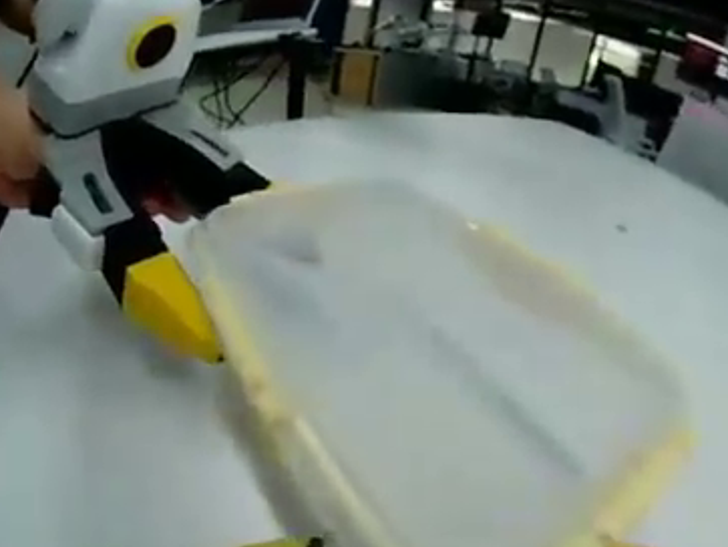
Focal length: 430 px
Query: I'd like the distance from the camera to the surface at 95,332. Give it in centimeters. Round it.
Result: approximately 21cm
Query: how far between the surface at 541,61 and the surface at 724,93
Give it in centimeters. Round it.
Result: approximately 280cm
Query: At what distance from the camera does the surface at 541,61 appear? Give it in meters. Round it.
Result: approximately 4.51m
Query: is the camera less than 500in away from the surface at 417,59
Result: yes
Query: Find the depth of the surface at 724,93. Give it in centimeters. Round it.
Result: approximately 204cm
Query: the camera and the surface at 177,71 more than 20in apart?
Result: no
